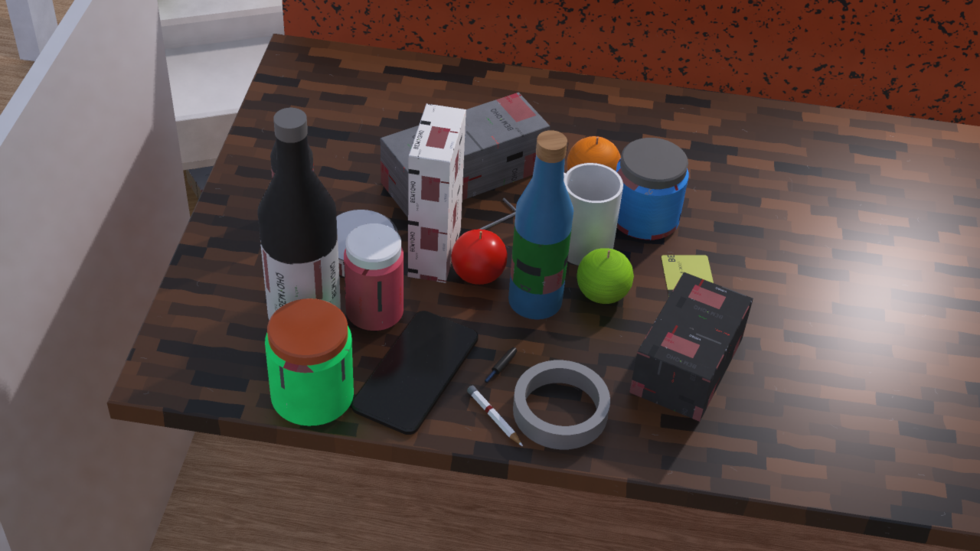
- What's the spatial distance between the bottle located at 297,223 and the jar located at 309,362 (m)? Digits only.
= 0.13
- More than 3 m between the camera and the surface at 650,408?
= no
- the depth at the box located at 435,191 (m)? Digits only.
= 1.42
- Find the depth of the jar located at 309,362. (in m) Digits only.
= 1.30
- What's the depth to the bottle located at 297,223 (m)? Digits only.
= 1.29
